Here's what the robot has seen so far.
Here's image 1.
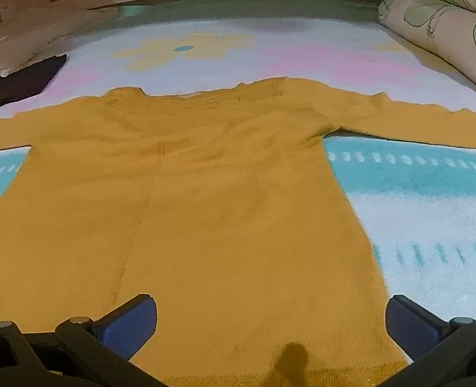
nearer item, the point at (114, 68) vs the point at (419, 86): the point at (419, 86)
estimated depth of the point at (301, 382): 0.178 meters
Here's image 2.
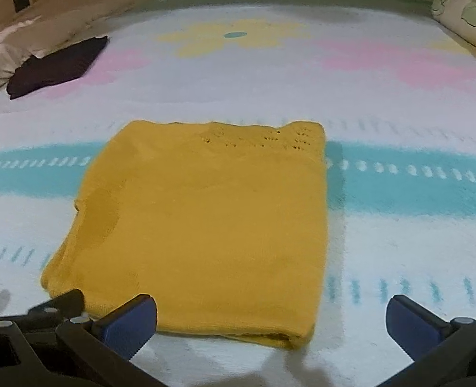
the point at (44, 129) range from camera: 0.469 meters
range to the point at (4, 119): 0.535 meters
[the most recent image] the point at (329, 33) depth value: 0.685 meters
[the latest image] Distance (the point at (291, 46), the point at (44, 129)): 0.453 meters
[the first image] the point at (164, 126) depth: 0.436 meters
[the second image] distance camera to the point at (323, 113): 0.407 meters
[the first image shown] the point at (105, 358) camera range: 0.071 meters
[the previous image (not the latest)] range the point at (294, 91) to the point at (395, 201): 0.244 meters
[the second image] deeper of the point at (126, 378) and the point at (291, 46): the point at (291, 46)
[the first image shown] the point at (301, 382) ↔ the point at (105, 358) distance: 0.143 meters
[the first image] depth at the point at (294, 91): 0.479 meters
